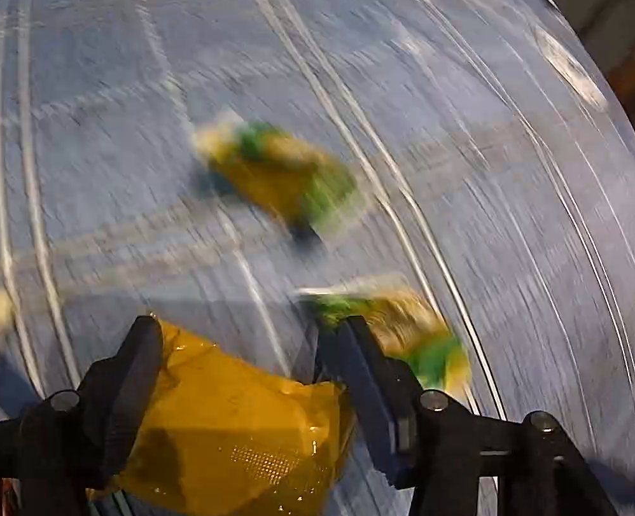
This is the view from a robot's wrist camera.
depth at the spot at pixel (323,28) ... 20.3 centimetres
camera-to-spot at pixel (126,219) distance ... 12.9 centimetres
closer: the spot at pixel (374,116) or the spot at pixel (102,212) ... The spot at pixel (102,212)
the spot at pixel (234,378) camera distance ... 10.1 centimetres
depth of the spot at pixel (385,161) ... 18.1 centimetres
the spot at pixel (0,216) camera distance ... 11.1 centimetres
